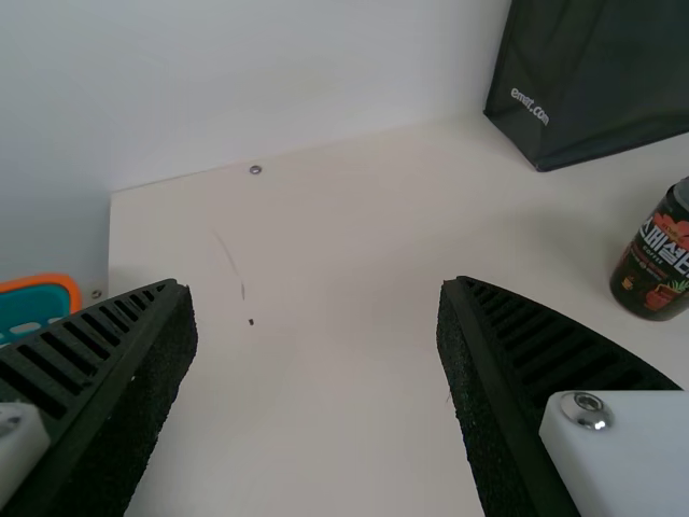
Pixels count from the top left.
which one is more distant the spot at (53, 219) or the spot at (213, 424)

spot at (53, 219)

Report the point-to-point distance between the spot at (364, 391) and the spot at (365, 434). I need it in centimetres. Number only.

3.3

The spot at (403, 449) is how far from the camera? I need it in centimetres. Number only.

31.0

At what distance from the camera does the spot at (365, 434) appear? I need it in centimetres. Number only.

31.7

Depth estimate for the spot at (364, 391), please. I need it in centimetres. Number only.

33.8

How do the spot at (323, 359) and the spot at (300, 102) compare, which is closer to the camera?

spot at (323, 359)

